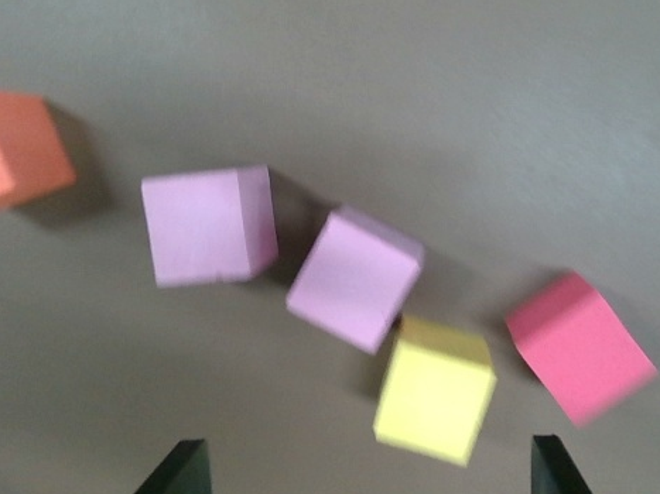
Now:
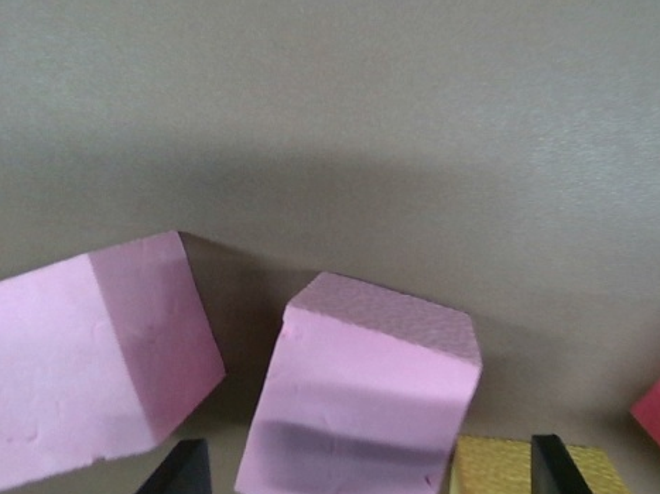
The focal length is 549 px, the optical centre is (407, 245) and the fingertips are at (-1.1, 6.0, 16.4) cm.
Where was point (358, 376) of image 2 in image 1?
[358, 256]
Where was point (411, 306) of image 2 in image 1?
[392, 231]
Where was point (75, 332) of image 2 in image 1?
[221, 209]
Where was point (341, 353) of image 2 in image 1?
[351, 244]
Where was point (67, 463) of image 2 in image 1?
[202, 273]
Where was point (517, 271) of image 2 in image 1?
[457, 225]
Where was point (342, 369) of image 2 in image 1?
[351, 252]
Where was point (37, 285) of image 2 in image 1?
[206, 180]
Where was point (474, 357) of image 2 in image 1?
[418, 259]
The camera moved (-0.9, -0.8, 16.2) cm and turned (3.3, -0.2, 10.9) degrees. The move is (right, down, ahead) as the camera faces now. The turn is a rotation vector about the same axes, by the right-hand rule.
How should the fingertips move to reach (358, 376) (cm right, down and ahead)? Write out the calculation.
Same point in image 1: (358, 256)
Lens distortion: small
Without the rotation = (358, 256) rotated by (-3.3, 0.2, -10.9) degrees = (366, 296)
Shift in y = 296 - 376 = -80 px
Pixels from centre = 296 - 245 = 51 px
Depth = (focal length * move down - pixels from centre * move ahead) / shift = (549 * (-0.8) - 51 * 16.2) / (-80) = (-439.2 - 826.2) / (-80) = -1265.4 / (-80) = 15.8 cm
Right of the camera = (x - centre x) * depth / focal length = (358 - 407) * 15.8 / 549 = -1.4 cm
Down from the camera = (y - centre y) * depth / focal length = (376 - 245) * 15.8 / 549 = 3.8 cm
From the fingertips = (right, down, depth) - fingertips = (-1.4, 3.8, 15.8) - (-1.1, 6.0, 16.4) = (-0.3, -2.2, -0.6) cm
Between the fingers? no
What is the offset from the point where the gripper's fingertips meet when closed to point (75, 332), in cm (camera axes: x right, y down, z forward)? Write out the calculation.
Same point in image 1: (221, 209)
Lens distortion: small
Without the rotation = (221, 209) rotated by (-3.3, 0.2, -10.9) degrees = (223, 276)
Shift in x = 223 - 75 = 148 px
Pixels from centre = 223 - 407 = -184 px
Depth = (focal length * move right - pixels from centre * move ahead) / shift = (549 * (-0.9) - (-184) * 16.2) / 148 = (-494.1 - (-2980.8)) / 148 = 2486.7 / 148 = 16.8 cm
Right of the camera = (x - centre x) * depth / focal length = (75 - 407) * 16.8 / 549 = -10.2 cm
Down from the camera = (y - centre y) * depth / focal length = (332 - 245) * 16.8 / 549 = 2.7 cm
From the fingertips = (right, down, depth) - fingertips = (-10.2, 2.7, 16.8) - (-1.1, 6.0, 16.4) = (-9.1, -3.3, 0.4) cm
Between the fingers? no
